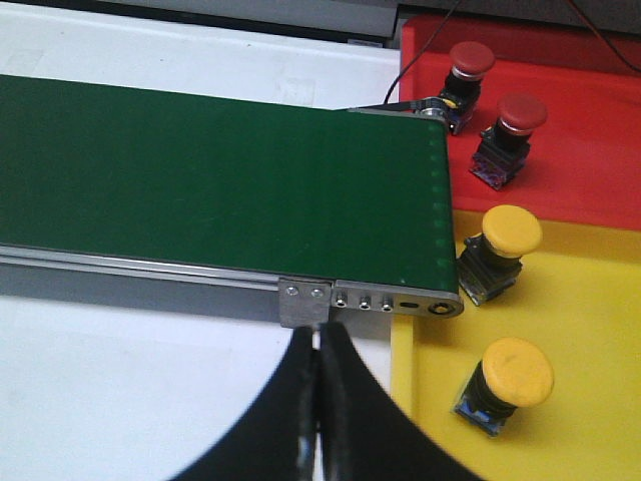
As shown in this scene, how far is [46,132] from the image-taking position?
0.352 metres

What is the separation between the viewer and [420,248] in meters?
0.314

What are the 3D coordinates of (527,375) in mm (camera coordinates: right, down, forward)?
(111, 78, 264)

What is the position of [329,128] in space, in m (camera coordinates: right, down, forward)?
(0.009, -0.075, 0.370)

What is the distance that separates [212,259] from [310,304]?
6.8 cm

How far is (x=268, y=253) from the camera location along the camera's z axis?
306mm

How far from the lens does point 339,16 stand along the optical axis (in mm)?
533

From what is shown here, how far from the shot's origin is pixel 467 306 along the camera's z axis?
1.206ft

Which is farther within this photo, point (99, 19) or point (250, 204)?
point (99, 19)

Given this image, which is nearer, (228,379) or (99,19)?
(228,379)

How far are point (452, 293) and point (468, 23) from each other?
338mm

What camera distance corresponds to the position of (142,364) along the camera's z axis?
13.19 inches

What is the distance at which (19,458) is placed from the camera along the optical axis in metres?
0.299

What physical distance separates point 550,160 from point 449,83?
0.118 m

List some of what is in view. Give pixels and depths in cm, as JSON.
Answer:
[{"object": "red tray", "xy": [561, 131], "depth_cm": 47.9}]

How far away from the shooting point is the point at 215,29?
55.0cm

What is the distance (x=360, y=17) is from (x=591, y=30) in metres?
0.234
